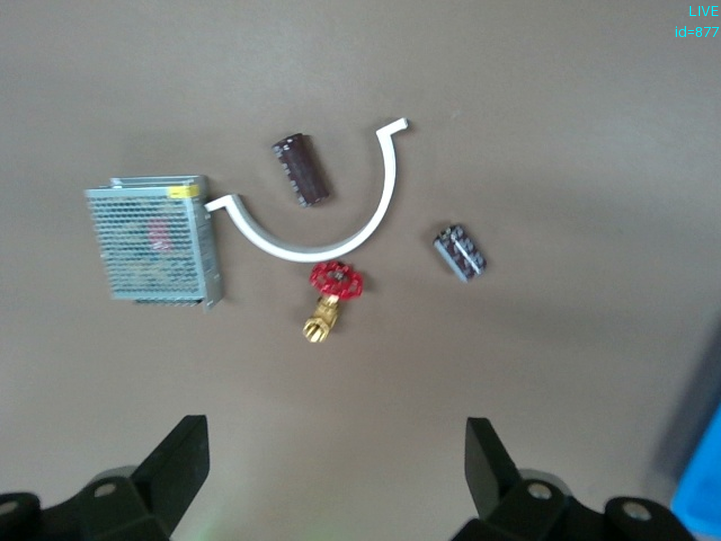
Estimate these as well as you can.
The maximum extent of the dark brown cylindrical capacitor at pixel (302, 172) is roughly 2.5 in.
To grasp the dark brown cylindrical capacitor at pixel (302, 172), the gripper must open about 1.1 in.
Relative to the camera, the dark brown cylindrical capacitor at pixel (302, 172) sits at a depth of 15.3 in.
